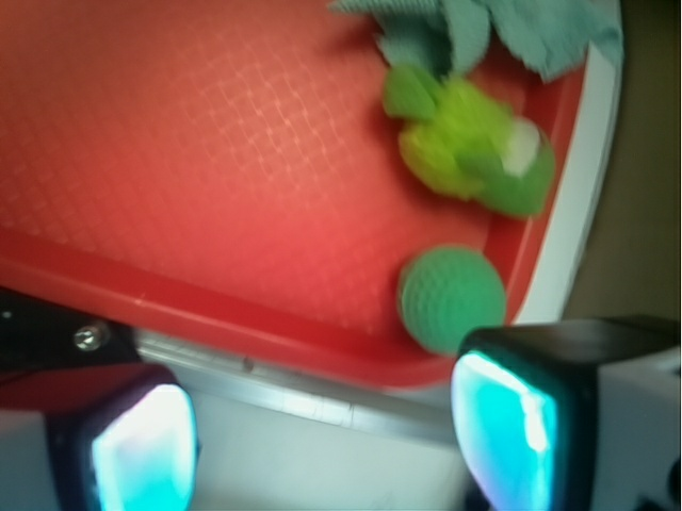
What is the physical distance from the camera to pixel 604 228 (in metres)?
0.164

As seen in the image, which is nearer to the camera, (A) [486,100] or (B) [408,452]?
(A) [486,100]

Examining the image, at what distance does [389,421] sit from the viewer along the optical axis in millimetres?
164

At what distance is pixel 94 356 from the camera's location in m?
0.123

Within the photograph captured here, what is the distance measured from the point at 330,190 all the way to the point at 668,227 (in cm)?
14.5

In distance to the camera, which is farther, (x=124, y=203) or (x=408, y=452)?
(x=408, y=452)

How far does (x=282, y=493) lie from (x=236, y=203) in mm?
135

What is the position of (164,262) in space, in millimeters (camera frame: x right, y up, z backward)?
(-63, -1, -137)

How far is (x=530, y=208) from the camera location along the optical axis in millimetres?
132

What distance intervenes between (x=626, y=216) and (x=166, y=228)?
20.5cm

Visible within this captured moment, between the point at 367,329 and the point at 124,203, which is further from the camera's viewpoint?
the point at 367,329

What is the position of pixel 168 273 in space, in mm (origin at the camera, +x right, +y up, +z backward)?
(-61, -5, -138)

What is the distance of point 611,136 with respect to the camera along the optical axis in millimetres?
169

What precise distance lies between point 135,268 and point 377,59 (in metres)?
0.131

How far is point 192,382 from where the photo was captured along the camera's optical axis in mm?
144

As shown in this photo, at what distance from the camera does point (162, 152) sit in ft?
0.435

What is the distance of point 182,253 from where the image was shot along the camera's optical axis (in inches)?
5.44

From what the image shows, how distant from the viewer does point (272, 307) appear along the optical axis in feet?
0.484

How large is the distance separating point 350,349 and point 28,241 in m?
0.131

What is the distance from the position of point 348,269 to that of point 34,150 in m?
0.132

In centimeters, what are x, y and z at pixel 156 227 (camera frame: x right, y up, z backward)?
(-6.5, 1.3, -13.5)
